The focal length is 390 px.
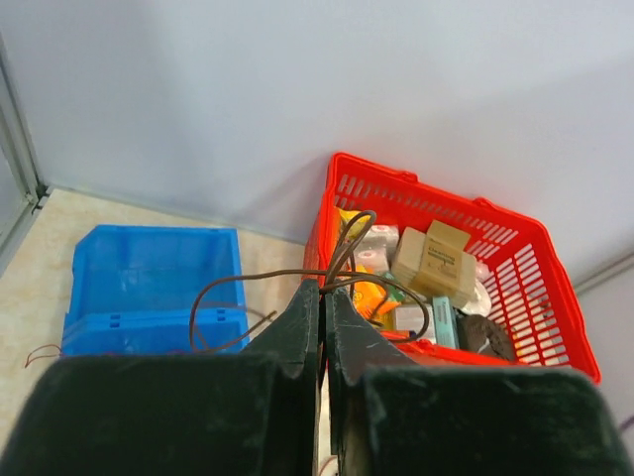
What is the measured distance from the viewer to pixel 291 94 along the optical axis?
0.564m

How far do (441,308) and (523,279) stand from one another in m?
0.196

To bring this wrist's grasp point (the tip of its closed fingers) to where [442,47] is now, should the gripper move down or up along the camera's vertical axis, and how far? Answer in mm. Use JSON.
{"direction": "up", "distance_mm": 272}

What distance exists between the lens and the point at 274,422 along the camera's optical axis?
0.043 m

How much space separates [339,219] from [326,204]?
0.121m

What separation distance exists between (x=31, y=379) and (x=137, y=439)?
644 millimetres

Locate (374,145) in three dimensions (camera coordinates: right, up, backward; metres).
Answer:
(0.086, 0.153, -0.634)

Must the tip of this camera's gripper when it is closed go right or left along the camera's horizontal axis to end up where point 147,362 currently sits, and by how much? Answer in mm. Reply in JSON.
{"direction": "left", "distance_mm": 16}

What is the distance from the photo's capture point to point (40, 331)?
55.7cm

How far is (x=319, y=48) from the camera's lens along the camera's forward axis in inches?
20.06

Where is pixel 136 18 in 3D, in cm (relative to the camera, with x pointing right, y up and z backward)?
(-23.3, 27.6, -48.0)

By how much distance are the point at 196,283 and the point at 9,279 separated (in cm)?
27.4

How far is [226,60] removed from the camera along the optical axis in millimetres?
524

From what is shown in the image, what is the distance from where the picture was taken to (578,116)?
58.5 centimetres

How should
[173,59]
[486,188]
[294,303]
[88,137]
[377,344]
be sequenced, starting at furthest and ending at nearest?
[486,188] > [88,137] > [173,59] > [294,303] > [377,344]

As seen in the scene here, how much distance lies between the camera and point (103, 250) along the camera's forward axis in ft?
1.965

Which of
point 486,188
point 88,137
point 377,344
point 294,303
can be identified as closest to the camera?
point 377,344

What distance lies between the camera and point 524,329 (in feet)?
2.298

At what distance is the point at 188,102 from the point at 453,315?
559mm

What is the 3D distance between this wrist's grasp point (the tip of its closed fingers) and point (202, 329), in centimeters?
44.7

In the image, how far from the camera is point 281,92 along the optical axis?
0.562m

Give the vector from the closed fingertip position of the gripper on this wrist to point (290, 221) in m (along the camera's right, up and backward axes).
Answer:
(-0.065, 0.054, -0.638)

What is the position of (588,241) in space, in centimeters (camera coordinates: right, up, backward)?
(57.7, -0.6, -82.8)

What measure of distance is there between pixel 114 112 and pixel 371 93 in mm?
392

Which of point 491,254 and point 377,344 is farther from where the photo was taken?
point 491,254

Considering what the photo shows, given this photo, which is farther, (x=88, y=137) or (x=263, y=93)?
(x=88, y=137)

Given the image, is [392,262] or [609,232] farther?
[609,232]
